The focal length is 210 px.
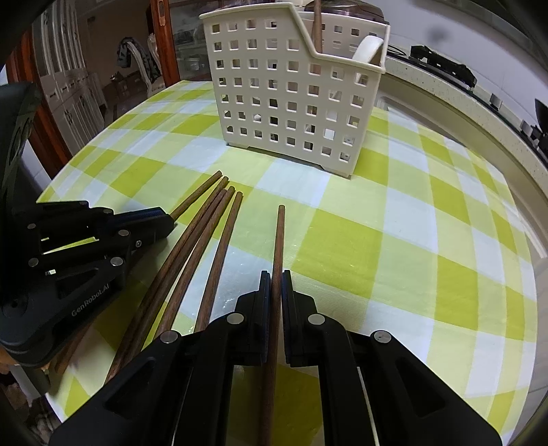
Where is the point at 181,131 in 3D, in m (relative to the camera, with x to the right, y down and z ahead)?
(-0.131, -0.131, 0.250)

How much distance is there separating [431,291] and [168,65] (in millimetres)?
1245

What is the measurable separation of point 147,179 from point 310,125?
0.173m

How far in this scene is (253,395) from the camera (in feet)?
0.298

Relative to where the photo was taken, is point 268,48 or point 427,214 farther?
point 427,214

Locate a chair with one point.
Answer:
(141, 66)

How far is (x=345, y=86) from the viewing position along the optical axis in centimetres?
12.0

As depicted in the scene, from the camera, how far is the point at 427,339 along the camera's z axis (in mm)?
102

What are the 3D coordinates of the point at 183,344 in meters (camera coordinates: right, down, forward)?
(-0.035, 0.044, 0.066)

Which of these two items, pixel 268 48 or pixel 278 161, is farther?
pixel 278 161

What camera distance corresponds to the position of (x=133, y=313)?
4.53 inches

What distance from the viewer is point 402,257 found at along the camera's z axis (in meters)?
0.140

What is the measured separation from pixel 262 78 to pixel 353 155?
0.327ft

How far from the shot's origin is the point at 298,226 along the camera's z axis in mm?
157

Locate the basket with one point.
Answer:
(287, 92)

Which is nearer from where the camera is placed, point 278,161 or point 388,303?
point 388,303

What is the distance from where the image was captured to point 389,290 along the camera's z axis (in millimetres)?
126

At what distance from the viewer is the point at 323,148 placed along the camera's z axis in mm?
176

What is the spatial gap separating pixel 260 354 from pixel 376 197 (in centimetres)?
16.3
